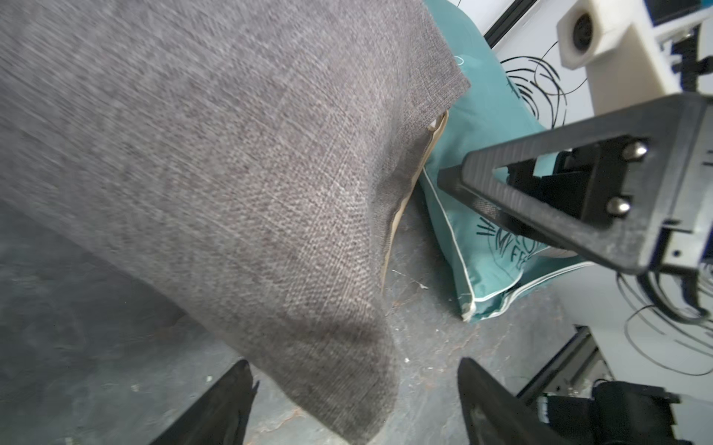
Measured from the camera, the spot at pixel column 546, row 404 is 380mm away.
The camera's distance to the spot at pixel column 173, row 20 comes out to 90mm.
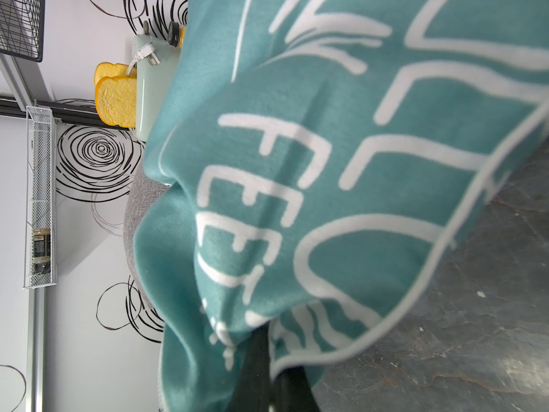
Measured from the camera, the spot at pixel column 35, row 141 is 630mm away.
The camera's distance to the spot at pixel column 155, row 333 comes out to 721mm.
